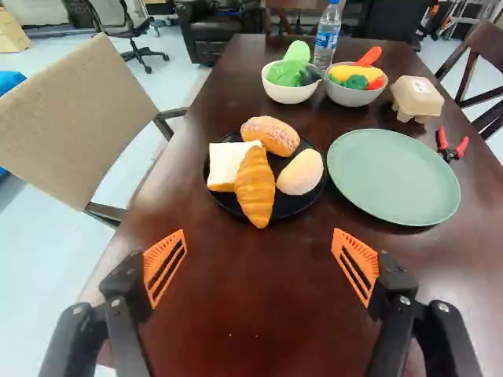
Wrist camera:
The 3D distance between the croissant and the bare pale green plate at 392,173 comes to 0.31 m.
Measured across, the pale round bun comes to 0.06 m.
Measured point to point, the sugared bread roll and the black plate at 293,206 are 0.16 m apart.
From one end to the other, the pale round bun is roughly 0.10 m.
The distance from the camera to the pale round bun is 0.34 m.
